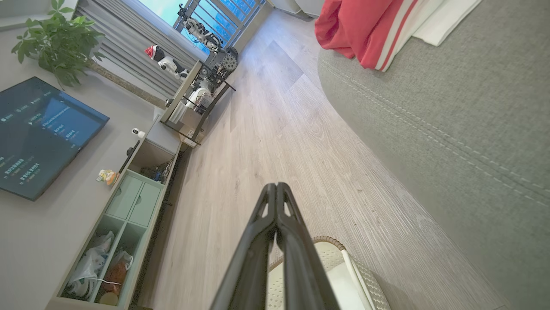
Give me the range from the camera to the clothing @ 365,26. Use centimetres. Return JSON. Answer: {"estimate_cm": 24.3}
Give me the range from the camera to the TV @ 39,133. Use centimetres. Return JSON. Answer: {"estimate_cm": 168.6}
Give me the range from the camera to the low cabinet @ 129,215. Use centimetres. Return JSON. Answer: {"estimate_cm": 149.6}
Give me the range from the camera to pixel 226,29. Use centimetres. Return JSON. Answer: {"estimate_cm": 343.7}
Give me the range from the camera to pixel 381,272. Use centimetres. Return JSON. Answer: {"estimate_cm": 46.8}
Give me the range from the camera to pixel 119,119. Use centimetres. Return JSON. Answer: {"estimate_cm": 244.9}
